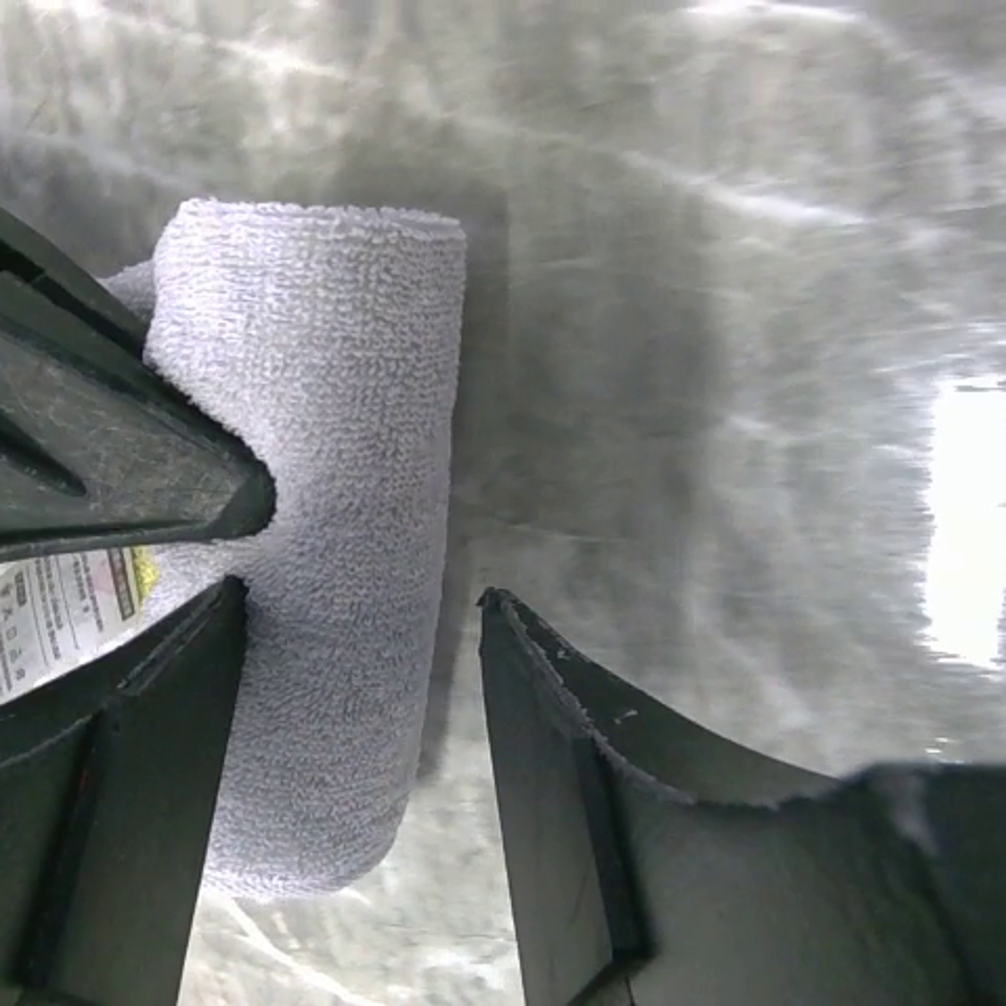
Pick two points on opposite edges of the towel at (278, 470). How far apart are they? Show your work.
True size ~ 12.4 cm
Edges: (259, 898), (290, 207)
Size in the image = sqrt((290 - 259)**2 + (898 - 207)**2) = 692 px
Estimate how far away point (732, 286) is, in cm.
14.1
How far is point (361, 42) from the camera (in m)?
0.158
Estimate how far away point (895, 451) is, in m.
0.137
